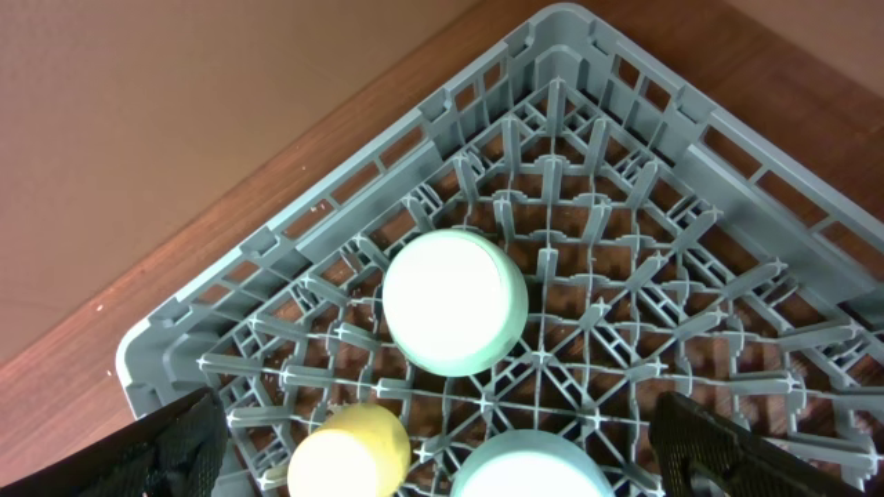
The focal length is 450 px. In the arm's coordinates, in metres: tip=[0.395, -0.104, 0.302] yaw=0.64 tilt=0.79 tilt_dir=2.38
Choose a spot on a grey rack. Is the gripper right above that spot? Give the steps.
Grey rack: at (562, 163)
Spot straight below the gripper: (500, 412)
Gap right in the image ≈ 0.066 m
Gap up in the image ≈ 0.213 m
Image right, in the arm's axes = (cos(yaw), sin(yaw)) = (cos(0.64), sin(0.64)) = (0.802, 0.597)
Image up, in the arm's axes = (-sin(yaw), cos(yaw)) = (-0.597, 0.802)
Move = gap right × image right + gap up × image up = 0.066 × (0.802, 0.597) + 0.213 × (-0.597, 0.802) = (-0.074, 0.210) m
Goal = tip + move = (0.395, -0.104) + (-0.074, 0.210) = (0.321, 0.106) m
Distance to move = √((-0.074)² + 0.210²) = 0.223 m
Lined up (within 0.02 m)? 0.223 ≥ 0.02, so no
